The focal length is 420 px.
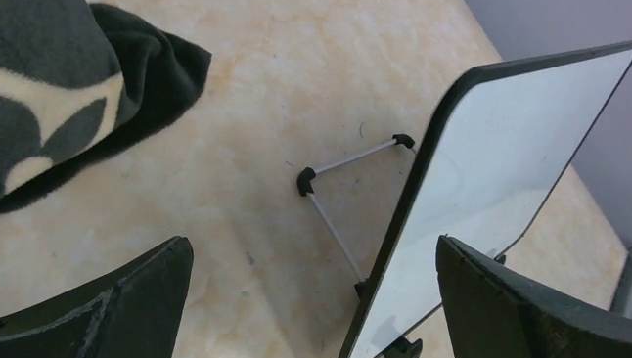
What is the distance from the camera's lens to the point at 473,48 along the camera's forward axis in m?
0.65

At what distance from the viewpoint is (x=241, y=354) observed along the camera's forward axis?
260mm

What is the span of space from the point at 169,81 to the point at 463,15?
0.55 metres

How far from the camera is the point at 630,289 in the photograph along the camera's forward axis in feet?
2.03

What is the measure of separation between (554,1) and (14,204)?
0.78 metres

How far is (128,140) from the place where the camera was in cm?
27.3

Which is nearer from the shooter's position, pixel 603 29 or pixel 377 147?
pixel 377 147

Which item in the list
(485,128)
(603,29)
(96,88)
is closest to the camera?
(485,128)

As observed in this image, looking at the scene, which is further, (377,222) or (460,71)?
(460,71)

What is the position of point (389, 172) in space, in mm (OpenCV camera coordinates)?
(72, -6, 416)

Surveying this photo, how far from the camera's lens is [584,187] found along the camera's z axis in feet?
2.23

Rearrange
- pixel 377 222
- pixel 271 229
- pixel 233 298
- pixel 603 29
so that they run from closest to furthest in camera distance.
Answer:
pixel 233 298 < pixel 271 229 < pixel 377 222 < pixel 603 29

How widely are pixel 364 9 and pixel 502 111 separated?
1.206 feet

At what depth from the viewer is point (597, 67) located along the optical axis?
0.894 feet

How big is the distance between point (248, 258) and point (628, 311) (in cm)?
58.0

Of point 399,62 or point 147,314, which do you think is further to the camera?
point 399,62

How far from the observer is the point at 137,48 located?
274mm

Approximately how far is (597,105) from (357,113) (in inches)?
7.97

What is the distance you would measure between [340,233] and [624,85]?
0.59 m

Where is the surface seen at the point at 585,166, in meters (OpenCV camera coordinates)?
(0.471, -0.021, 0.738)

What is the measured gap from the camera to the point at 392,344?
0.30 m

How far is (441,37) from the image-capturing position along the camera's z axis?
1.983 ft

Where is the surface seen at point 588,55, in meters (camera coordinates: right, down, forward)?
(0.161, -0.073, 0.250)
